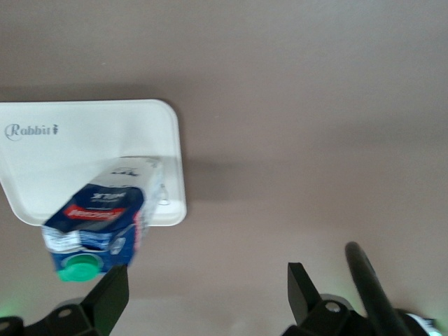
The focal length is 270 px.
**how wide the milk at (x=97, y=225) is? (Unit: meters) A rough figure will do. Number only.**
0.10

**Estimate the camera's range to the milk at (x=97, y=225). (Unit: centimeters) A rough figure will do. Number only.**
25

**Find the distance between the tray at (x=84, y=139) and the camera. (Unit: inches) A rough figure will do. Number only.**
16

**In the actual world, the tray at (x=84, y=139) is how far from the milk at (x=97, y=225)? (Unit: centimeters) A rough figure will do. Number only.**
21

